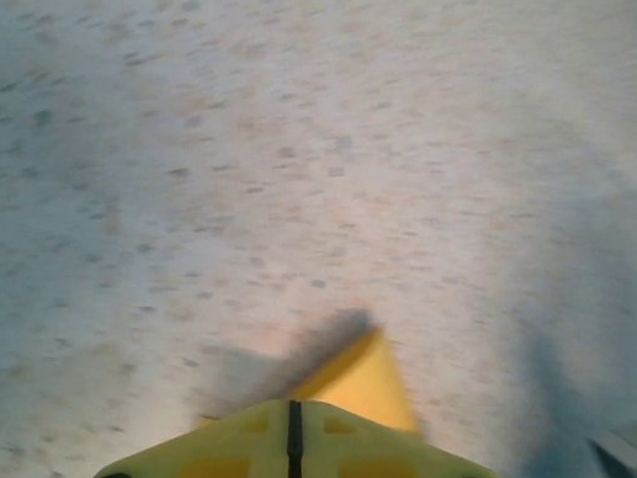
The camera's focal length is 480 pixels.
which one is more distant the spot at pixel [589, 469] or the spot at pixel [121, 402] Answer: the spot at pixel [589, 469]
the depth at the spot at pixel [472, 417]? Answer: 8.5 inches
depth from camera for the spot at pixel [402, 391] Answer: 7.1 inches
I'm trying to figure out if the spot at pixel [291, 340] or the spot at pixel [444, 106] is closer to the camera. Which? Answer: the spot at pixel [291, 340]
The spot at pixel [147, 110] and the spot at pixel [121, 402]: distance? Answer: 3.1 inches
